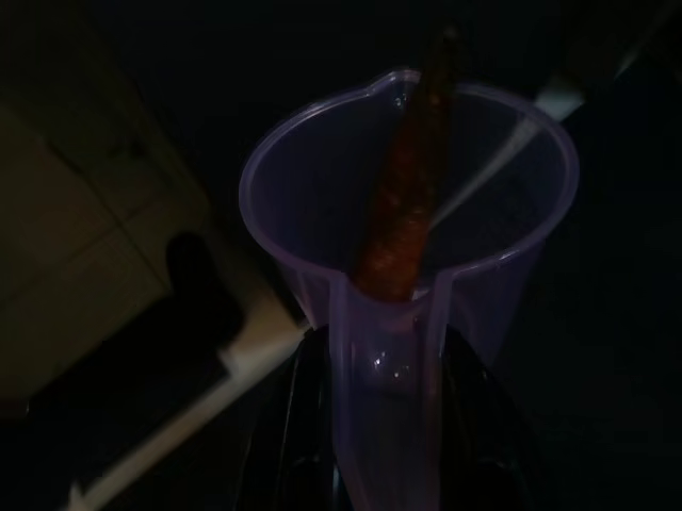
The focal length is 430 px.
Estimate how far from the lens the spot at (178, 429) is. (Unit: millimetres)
roughly 620 mm
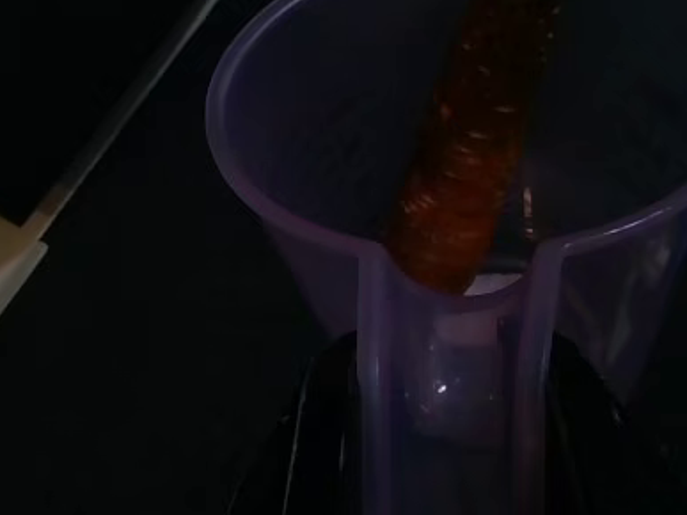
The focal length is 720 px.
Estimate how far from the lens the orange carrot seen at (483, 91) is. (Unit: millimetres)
roughly 105 mm
